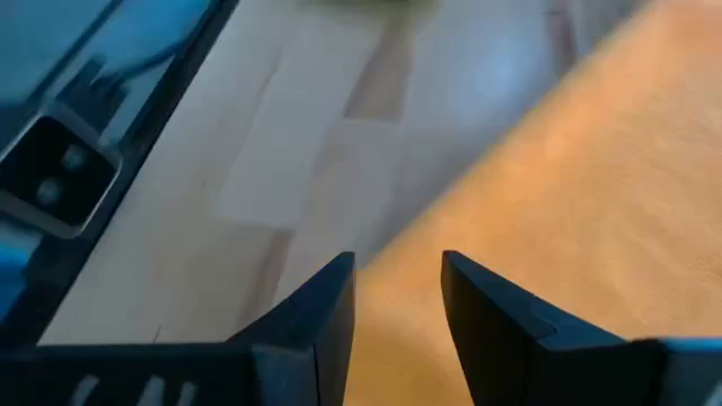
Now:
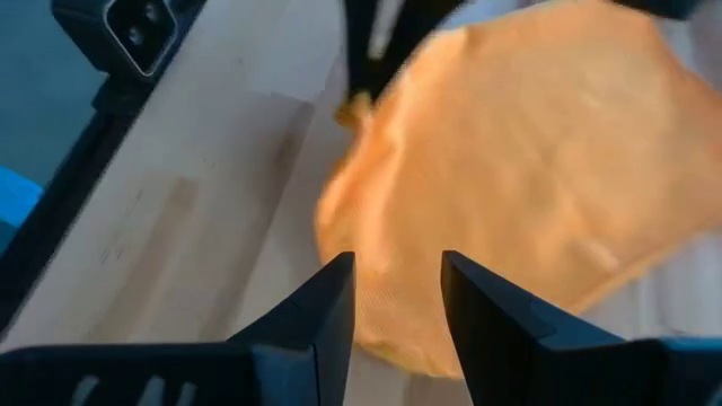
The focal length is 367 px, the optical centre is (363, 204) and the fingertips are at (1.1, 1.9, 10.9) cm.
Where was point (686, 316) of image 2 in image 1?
out of view
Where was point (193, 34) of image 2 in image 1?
[144, 169]
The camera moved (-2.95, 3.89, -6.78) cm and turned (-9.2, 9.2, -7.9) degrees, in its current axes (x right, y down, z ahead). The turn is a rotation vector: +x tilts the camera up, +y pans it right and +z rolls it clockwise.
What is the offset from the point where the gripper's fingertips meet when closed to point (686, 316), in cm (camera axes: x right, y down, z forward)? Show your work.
Same point in image 1: out of view, so can't triangulate
Depth by eye: about 21.6 cm
Right of the camera: about 19.3 cm
Down from the camera: about 6.7 cm
Offset = (right, down, depth) - fingertips = (19.3, 6.7, 21.6) - (1.1, 1.9, 10.9) = (18.2, 4.8, 10.7) cm
If I closed now, would that point be between the fingertips? no
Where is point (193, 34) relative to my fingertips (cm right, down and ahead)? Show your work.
Same point in image 1: (144, 169)
Lens distortion: small
With the camera's turn undone = (144, 169) rotated by (9.2, -9.2, 7.9) degrees = (57, 60)
Shift in x = 57 - 193 = -136 px
Pixels from centre = 57 - 363 = -306 px
Depth = (focal length * move right - pixels from centre * move ahead) / shift = (367 * (-2.95) - (-306) * (-6.78)) / (-136) = (-1082.65 - 2074.68) / (-136) = -3157.33 / (-136) = 23.2 cm
Right of the camera: about -10.9 cm
Down from the camera: about -10.9 cm
Offset = (right, down, depth) - fingertips = (-10.9, -10.9, 23.2) - (1.1, 1.9, 10.9) = (-12.0, -12.8, 12.3) cm
If I closed now, would that point be between the fingertips? no
